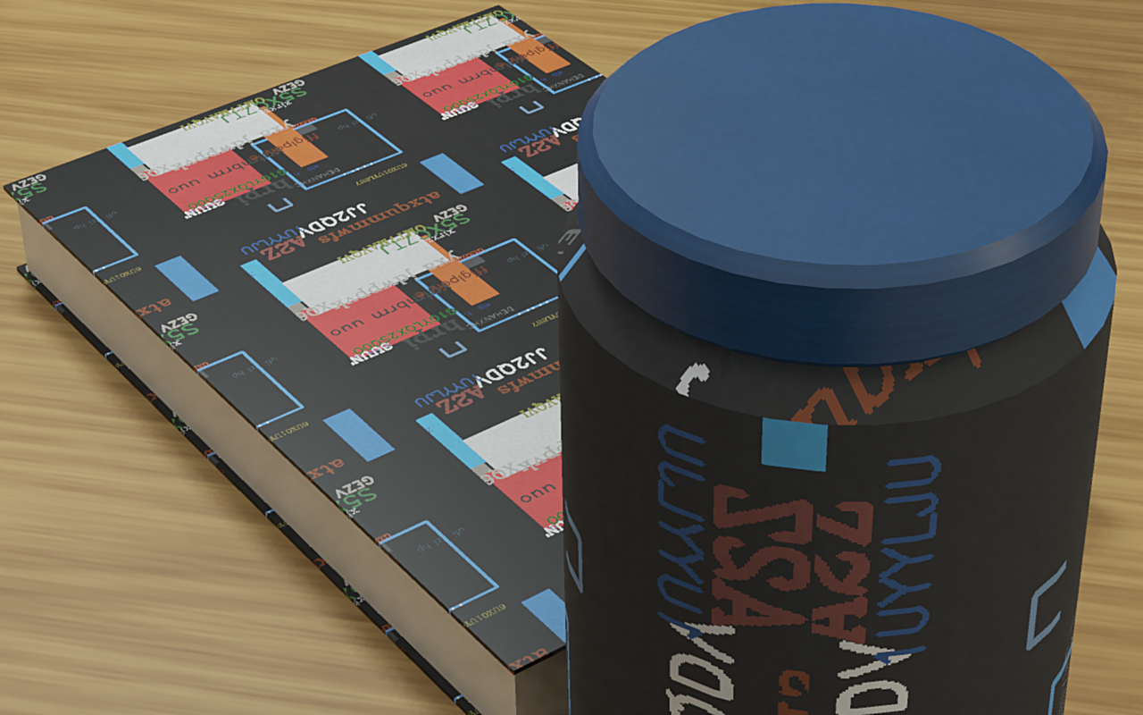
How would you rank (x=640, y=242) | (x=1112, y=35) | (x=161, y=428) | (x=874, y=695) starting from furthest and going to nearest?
(x=1112, y=35) → (x=161, y=428) → (x=874, y=695) → (x=640, y=242)

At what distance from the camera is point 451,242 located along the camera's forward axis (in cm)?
51.7

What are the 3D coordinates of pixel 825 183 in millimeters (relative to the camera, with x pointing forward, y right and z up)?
(337, 31, 21)

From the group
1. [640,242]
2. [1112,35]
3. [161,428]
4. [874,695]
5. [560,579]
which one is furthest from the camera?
[1112,35]

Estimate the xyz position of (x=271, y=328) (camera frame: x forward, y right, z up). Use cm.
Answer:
(49.5, -5.4, 0.5)

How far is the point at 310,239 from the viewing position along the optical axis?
518mm

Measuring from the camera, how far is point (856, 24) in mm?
369

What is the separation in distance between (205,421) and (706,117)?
0.566 feet

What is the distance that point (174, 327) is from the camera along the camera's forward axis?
496 millimetres

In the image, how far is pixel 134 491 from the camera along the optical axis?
0.491 meters

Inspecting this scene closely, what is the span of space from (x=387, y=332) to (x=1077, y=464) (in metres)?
0.170

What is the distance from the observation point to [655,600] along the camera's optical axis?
360 millimetres

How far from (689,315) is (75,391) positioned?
21.1 centimetres

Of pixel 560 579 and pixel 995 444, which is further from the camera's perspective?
pixel 560 579

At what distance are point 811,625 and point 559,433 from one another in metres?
0.125

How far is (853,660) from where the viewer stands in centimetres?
35.4

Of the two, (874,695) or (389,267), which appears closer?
(874,695)

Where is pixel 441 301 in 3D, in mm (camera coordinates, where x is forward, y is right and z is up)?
(501, -24, 10)

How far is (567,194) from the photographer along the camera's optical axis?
52.9cm

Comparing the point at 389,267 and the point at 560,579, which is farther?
the point at 389,267

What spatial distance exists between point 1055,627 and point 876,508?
4.7cm

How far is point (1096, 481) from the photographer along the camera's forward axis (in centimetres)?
48.8

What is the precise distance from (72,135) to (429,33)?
80 mm
